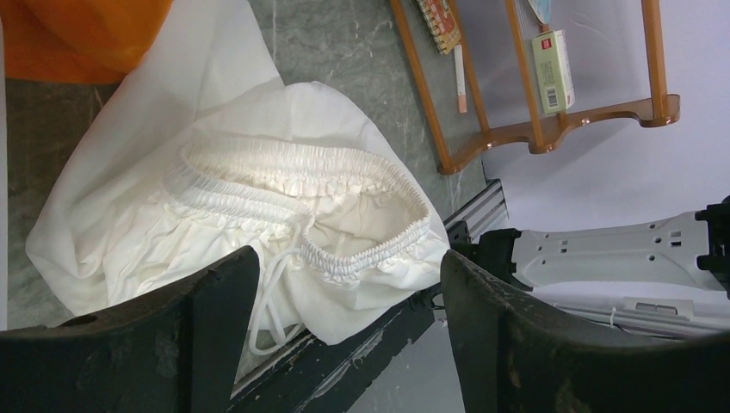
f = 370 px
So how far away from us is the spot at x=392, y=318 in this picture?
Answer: about 0.511 m
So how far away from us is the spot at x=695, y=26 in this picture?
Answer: about 0.527 m
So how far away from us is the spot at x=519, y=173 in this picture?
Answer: about 0.769 m
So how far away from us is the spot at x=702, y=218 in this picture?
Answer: about 0.333 m
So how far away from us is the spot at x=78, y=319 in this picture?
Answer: about 0.077 m
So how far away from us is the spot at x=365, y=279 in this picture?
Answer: about 0.352 m
